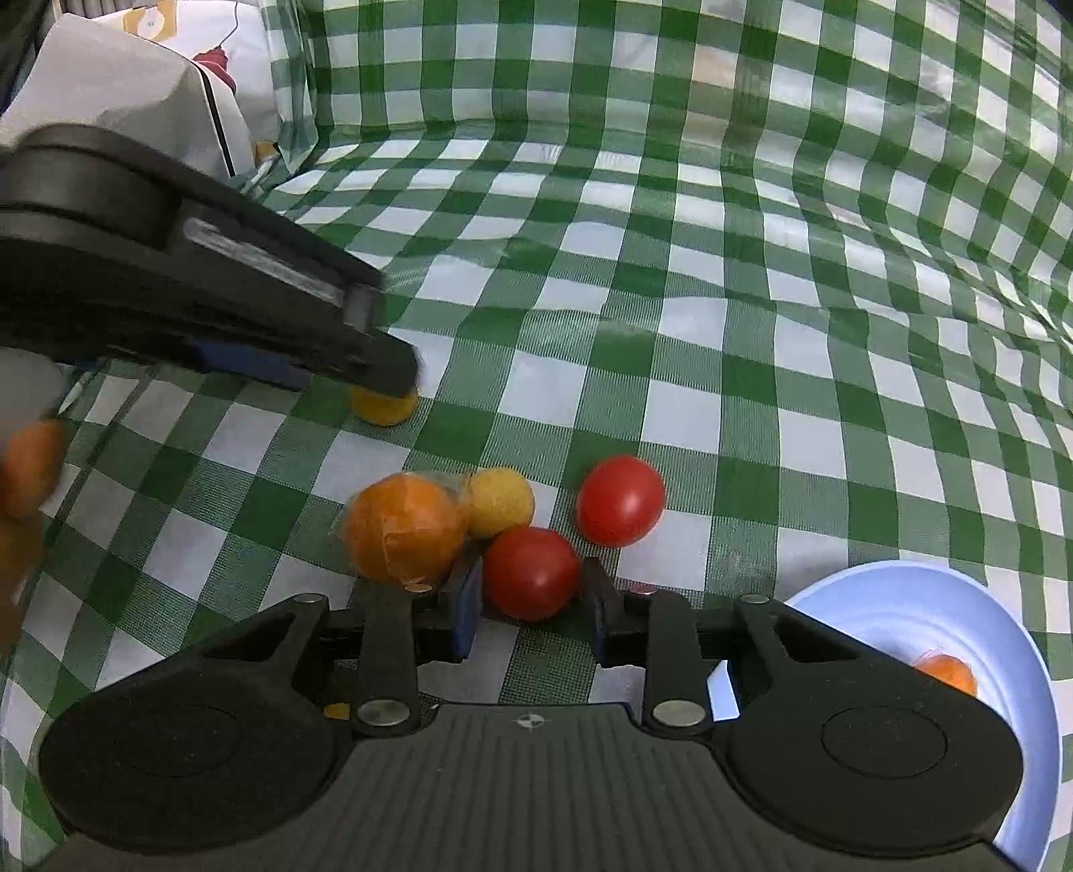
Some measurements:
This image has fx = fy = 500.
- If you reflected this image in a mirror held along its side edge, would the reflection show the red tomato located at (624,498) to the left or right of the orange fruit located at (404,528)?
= left
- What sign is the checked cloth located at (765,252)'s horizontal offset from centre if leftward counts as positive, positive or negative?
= negative
